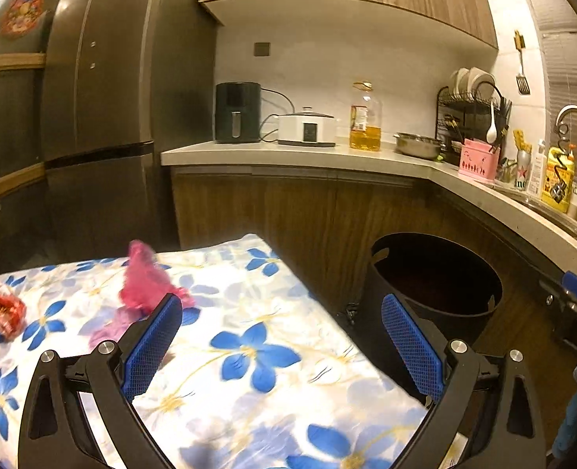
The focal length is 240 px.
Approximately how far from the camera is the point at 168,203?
857mm

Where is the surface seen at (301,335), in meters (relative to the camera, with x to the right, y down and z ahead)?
(0.017, 0.128, 0.290)

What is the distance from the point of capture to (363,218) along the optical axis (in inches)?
33.48

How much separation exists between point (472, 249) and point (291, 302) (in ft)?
1.736

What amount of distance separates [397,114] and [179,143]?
1150mm

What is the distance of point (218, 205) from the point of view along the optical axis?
0.861m

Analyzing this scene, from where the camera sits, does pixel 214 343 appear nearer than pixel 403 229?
Yes

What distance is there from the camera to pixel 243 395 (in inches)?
7.75

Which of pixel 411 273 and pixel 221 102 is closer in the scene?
pixel 411 273

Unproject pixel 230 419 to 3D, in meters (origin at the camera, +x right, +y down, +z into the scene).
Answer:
(-0.051, 0.169, 0.169)

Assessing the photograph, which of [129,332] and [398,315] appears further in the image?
[398,315]

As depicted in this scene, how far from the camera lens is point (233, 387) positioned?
0.668ft

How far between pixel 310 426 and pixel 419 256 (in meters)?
0.351

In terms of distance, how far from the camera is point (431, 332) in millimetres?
75

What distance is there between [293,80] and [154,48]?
77.4 centimetres

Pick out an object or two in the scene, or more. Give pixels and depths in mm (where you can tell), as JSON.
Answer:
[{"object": "white cooker", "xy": [307, 130], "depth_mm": 939}, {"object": "crumpled pink bag", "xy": [146, 283], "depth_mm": 246}, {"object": "grey fridge", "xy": [99, 130], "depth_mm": 611}, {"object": "oil bottle", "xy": [366, 118], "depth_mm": 986}, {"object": "red wrapper", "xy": [3, 312]}, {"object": "air fryer", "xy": [238, 112], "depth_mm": 965}]

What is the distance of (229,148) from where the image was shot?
0.794 meters

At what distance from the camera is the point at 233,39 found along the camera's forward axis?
1.017 m
